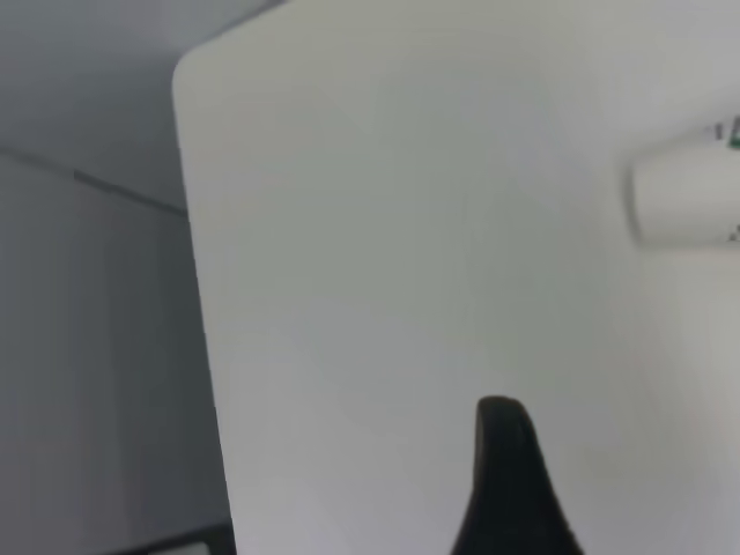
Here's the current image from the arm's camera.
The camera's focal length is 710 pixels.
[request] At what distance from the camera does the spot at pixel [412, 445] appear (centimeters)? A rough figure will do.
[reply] 52 centimeters
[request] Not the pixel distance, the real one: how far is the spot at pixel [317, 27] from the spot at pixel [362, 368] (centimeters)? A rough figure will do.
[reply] 29 centimeters
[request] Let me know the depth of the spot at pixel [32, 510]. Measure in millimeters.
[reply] 682 millimeters
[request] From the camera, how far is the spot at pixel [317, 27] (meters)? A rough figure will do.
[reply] 0.60 meters
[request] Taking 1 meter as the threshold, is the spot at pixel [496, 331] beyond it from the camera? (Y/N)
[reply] N
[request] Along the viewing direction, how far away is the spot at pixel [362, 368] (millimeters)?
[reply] 540 millimeters
